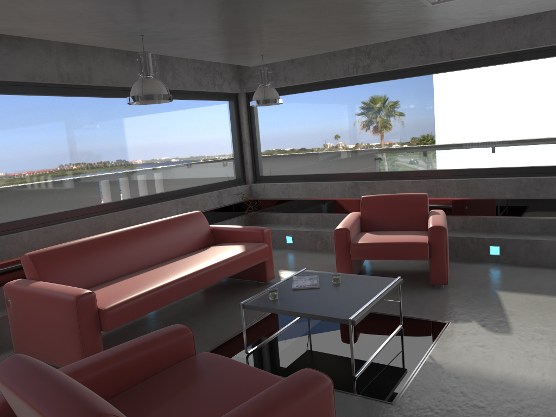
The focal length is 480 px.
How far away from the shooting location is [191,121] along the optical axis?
706 centimetres

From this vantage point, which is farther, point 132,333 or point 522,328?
point 132,333

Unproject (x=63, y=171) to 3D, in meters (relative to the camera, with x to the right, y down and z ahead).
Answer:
(-2.39, -0.41, 5.35)

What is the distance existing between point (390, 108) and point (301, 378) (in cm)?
534

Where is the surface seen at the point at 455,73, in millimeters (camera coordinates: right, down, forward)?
(2275, -1738, 6178)

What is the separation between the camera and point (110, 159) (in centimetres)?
587

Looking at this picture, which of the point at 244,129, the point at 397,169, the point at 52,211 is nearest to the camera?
the point at 52,211

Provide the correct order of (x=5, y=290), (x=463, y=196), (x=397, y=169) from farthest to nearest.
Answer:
(x=397, y=169), (x=463, y=196), (x=5, y=290)

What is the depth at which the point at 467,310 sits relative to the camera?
4.36 m

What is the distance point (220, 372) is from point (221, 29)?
2.89 m

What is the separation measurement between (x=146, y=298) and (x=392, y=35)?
3.57 meters

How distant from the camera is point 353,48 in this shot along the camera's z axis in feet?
21.9

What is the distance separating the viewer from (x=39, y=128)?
16.8 ft

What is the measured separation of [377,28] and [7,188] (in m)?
3.98

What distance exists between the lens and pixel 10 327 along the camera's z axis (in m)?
4.12

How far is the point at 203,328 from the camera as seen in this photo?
14.7 feet

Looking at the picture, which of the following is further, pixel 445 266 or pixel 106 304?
pixel 445 266

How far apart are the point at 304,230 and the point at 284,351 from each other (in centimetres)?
340

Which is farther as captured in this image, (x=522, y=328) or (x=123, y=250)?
(x=123, y=250)

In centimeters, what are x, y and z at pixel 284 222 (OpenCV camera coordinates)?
(10, 23, 777)

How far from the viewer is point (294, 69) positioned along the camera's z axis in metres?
7.21

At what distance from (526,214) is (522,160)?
669mm

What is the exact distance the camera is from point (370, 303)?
3.53 m
